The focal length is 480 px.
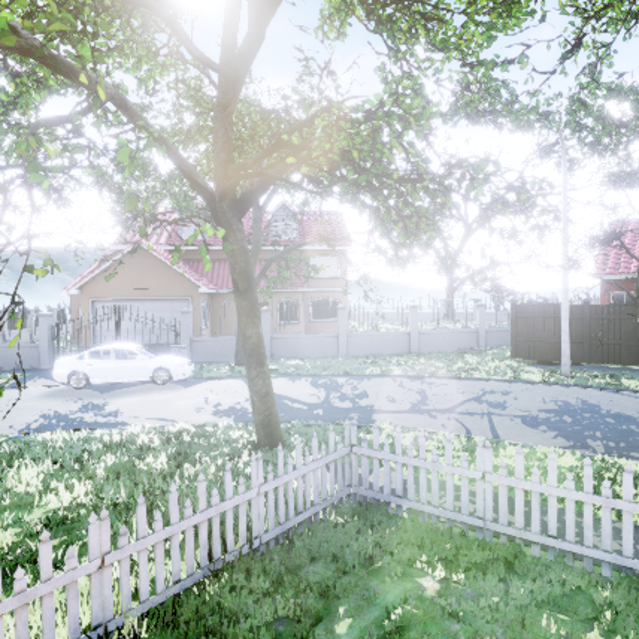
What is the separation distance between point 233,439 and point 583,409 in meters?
8.83

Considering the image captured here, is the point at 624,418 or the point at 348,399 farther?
the point at 348,399

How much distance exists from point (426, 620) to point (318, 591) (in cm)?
107

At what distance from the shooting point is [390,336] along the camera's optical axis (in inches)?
945

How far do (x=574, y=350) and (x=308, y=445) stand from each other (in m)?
14.0

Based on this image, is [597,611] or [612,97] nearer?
[597,611]

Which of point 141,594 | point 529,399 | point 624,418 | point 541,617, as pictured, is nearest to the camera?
point 541,617

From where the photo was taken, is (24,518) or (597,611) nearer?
(597,611)

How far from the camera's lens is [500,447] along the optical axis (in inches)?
363

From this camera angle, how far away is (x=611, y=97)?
20867 mm

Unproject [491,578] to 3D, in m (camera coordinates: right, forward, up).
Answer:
(1.81, 4.82, -2.69)

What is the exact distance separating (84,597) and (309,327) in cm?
2937

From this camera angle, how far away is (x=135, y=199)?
153 inches

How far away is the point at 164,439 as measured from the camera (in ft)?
33.4

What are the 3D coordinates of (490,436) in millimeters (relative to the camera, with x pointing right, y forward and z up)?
(3781, 10153, -2579)

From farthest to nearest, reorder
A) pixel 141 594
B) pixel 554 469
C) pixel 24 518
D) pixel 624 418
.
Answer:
pixel 624 418
pixel 24 518
pixel 554 469
pixel 141 594

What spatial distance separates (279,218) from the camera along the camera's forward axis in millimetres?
33394

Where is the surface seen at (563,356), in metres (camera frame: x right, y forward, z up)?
(8.54, 15.79, -1.29)

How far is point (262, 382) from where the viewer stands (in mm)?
9530

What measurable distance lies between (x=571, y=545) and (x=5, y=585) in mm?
5914

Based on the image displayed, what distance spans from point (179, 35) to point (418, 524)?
9185mm

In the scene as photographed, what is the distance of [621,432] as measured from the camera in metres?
9.89

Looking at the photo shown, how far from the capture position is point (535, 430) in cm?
1034
